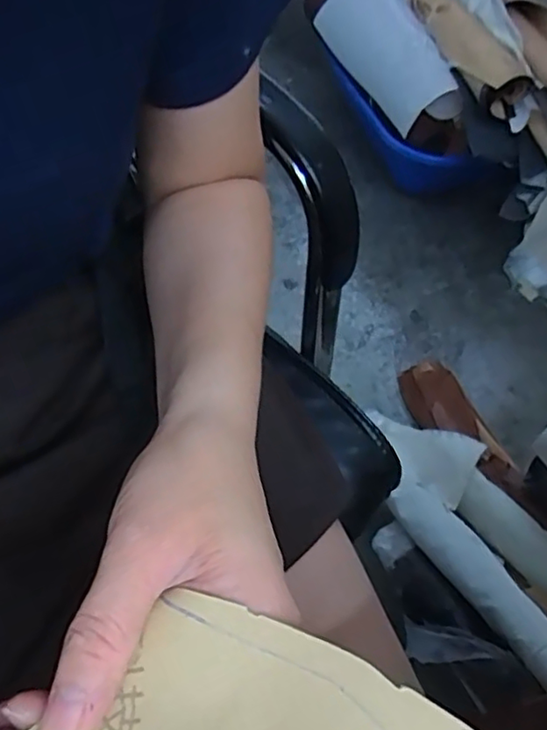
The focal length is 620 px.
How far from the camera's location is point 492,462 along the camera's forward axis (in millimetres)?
919

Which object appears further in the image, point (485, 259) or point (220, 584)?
point (485, 259)

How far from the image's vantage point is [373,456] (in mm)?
541

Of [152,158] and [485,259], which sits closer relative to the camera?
[152,158]

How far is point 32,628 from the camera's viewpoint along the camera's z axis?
0.321 metres

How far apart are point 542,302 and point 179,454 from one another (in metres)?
1.186

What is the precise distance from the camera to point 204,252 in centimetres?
33.0

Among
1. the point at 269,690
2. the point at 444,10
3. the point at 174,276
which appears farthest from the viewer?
the point at 444,10

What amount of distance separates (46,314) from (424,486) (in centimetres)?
62.1

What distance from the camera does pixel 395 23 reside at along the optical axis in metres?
1.252

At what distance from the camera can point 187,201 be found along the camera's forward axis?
358 mm

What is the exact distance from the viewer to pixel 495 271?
127.6cm

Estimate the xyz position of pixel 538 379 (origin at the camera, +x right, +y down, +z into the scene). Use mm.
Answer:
(459, 26, 1102)

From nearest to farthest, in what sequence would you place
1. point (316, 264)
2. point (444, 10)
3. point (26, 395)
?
1. point (26, 395)
2. point (316, 264)
3. point (444, 10)

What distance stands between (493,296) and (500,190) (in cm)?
24.3

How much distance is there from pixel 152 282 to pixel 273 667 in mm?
235

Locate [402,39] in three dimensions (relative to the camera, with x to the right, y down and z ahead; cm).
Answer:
(24.5, -61.8, 122.9)

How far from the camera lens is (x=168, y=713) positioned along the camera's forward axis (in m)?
0.169

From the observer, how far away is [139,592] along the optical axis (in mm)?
178

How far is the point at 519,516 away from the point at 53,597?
25.23 inches

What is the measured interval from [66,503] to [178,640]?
0.199m

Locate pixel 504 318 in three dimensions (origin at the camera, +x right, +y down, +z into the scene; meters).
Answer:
(0.446, -0.090, 1.234)

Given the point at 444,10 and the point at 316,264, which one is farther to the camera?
the point at 444,10
